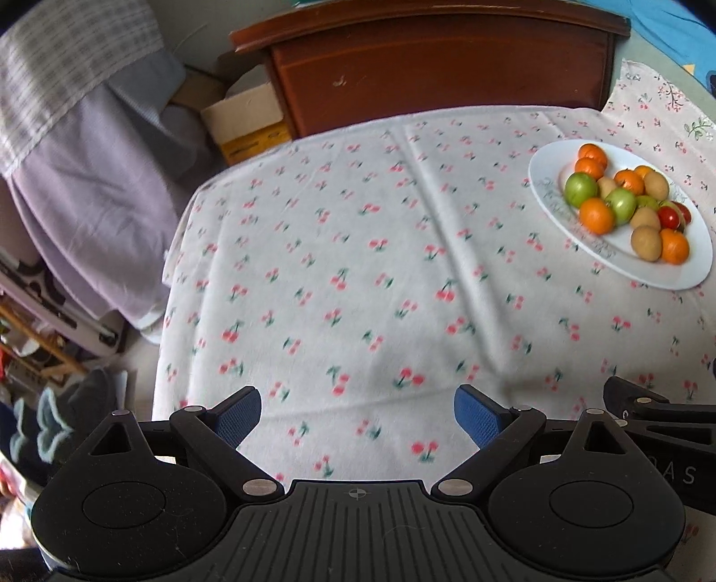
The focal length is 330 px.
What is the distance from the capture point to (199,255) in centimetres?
29.0

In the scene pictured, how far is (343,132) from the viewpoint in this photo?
0.354m

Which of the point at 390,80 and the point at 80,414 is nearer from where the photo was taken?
the point at 390,80

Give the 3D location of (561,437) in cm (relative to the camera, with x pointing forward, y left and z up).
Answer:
(8.2, -6.1, -3.9)

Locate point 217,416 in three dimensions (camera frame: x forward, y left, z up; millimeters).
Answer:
(99, 47, -35)

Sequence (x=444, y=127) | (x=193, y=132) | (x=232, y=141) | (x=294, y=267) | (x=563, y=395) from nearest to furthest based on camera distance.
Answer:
1. (x=563, y=395)
2. (x=294, y=267)
3. (x=444, y=127)
4. (x=193, y=132)
5. (x=232, y=141)

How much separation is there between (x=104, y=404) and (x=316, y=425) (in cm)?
65.8

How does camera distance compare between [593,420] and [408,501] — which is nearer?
[408,501]

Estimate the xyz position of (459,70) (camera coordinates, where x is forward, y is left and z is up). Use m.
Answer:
(0.301, -0.116, 0.275)

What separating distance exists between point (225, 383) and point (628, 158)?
447mm

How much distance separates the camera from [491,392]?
0.174 metres

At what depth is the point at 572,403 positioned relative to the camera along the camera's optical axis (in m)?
0.159

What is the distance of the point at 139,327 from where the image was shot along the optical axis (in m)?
0.567

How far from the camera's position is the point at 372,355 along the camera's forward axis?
0.204m

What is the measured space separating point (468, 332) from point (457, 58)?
0.313 meters

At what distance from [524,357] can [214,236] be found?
0.287 m

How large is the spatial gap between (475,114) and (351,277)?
28.1 cm

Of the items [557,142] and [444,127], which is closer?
[557,142]

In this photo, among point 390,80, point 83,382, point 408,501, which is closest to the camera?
point 408,501

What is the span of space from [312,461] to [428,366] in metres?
0.087

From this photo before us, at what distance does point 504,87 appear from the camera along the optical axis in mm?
319

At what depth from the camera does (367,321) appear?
21.8 centimetres

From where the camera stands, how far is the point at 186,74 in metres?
0.452
